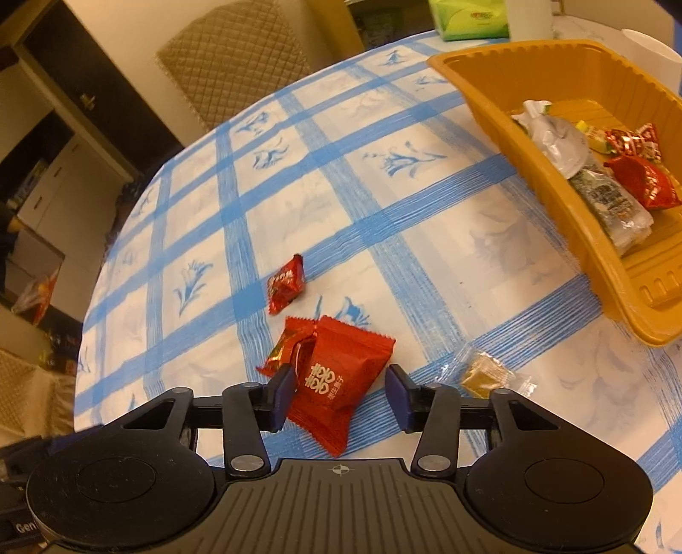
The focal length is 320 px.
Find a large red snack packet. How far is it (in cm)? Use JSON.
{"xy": [349, 356], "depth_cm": 15.3}
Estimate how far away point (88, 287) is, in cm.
167.6
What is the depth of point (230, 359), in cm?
22.1
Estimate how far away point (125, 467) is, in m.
0.05
